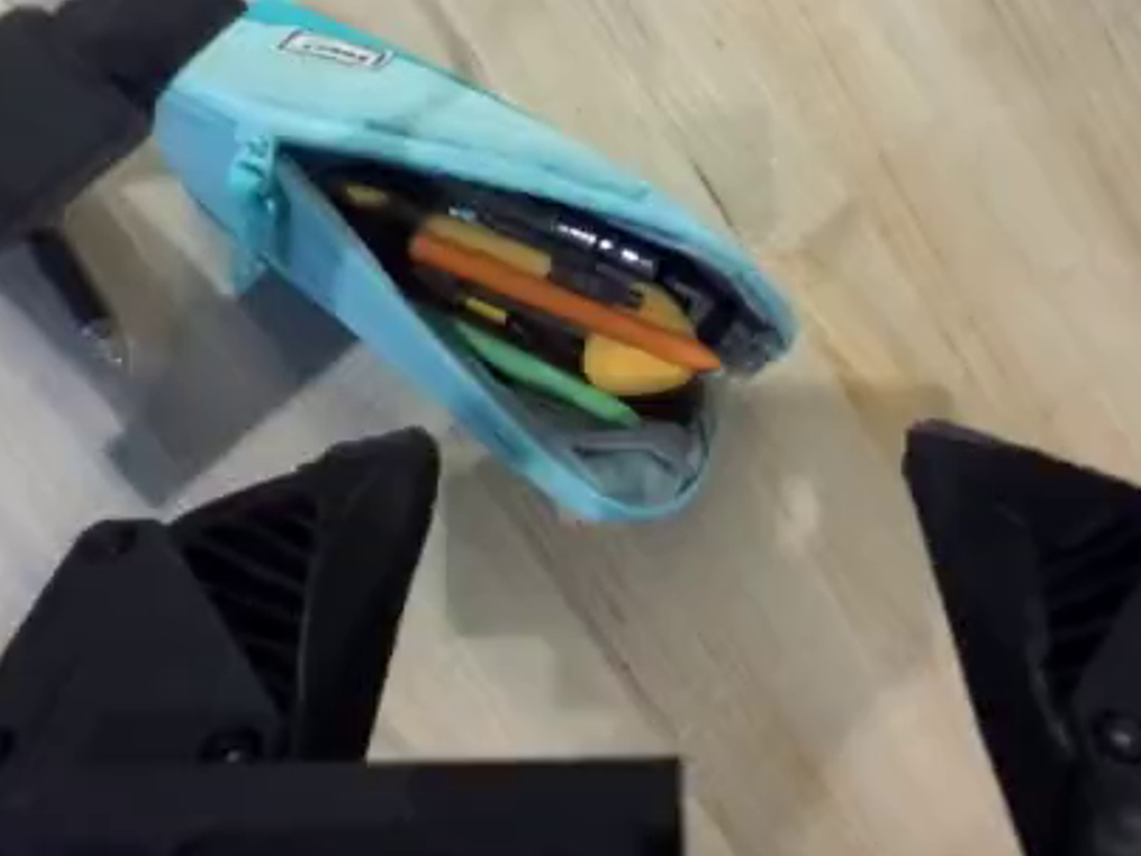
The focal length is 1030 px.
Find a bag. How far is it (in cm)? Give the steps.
Pixel: (303, 103)
Endpoints: (386, 357), (541, 125)
Apparent span = √((541 − 386)² + (357 − 125)²) = 279 px
Actual span ≈ 8.7 cm
Distance = focal length × actual span ÷ apparent span = 1030 × 8.7 ÷ 279 = 32.1 cm
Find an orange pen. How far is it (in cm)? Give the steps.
Pixel: (436, 252)
Endpoints: (410, 241), (719, 367)
Apparent span = √((719 − 410)² + (367 − 241)²) = 334 px
Actual span ≈ 11.4 cm
Distance = focal length × actual span ÷ apparent span = 1030 × 11.4 ÷ 334 = 35.2 cm
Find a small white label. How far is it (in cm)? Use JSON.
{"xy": [303, 43], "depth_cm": 34.6}
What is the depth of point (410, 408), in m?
0.395
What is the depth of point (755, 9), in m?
0.404
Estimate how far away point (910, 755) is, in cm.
41.7
